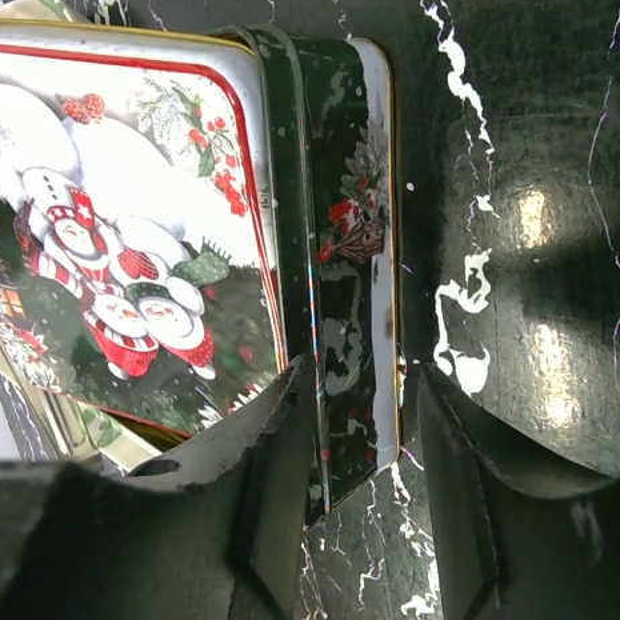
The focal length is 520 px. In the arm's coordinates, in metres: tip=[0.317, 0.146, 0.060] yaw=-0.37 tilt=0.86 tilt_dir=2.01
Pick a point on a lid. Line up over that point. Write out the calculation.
Lid: pixel (104, 179)
Spot straight below the gripper: (453, 327)
Error right in the picture: about -0.088 m
Error up in the picture: about 0.052 m
Picture right, in the arm's axes = (cos(yaw), sin(yaw)) = (cos(-0.37), sin(-0.37)) = (0.932, -0.362)
Picture up, in the arm's axes = (-sin(yaw), cos(yaw)) = (0.362, 0.932)
Move = error right * picture right + error up * picture up = -0.088 * (0.932, -0.362) + 0.052 * (0.362, 0.932) = (-0.063, 0.080) m
Goal = tip + move = (0.317, 0.146) + (-0.063, 0.080) = (0.254, 0.226) m
Length of the move = sqrt((-0.063)^2 + 0.080^2) = 0.102 m
Lined up before moving (within 0.02 m)? 0.102 >= 0.02, so no
